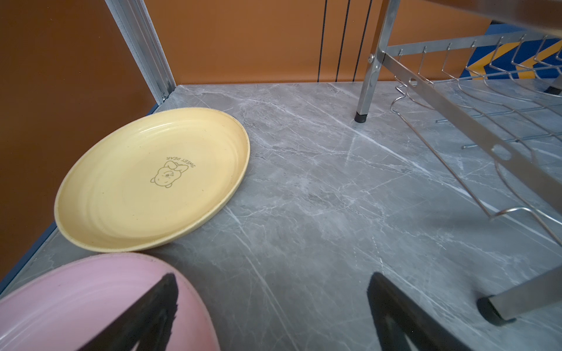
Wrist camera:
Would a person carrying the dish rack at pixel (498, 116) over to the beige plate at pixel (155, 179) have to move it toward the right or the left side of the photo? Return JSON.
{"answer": "left"}
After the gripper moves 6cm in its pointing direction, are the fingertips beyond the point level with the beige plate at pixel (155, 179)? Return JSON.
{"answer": false}
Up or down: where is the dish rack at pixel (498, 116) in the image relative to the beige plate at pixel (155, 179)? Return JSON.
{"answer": "up"}
